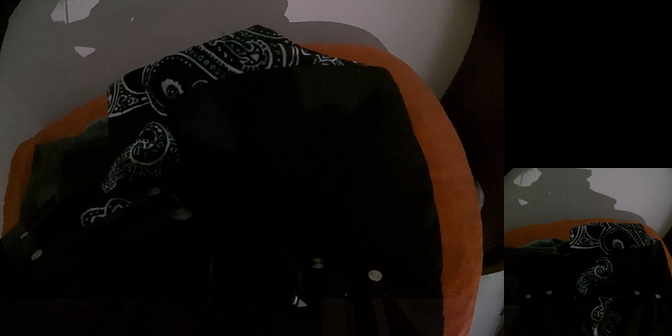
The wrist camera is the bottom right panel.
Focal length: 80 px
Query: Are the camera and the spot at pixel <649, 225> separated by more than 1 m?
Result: No.
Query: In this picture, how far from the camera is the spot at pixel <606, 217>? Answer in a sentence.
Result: From where the picture was taken, the spot at pixel <606, 217> is about 0.457 m away.
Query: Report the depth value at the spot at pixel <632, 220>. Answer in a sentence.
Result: From the lens, the spot at pixel <632, 220> is about 0.469 m away.
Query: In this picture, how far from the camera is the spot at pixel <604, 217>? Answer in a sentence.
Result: The depth at the spot at pixel <604, 217> is 0.456 m.
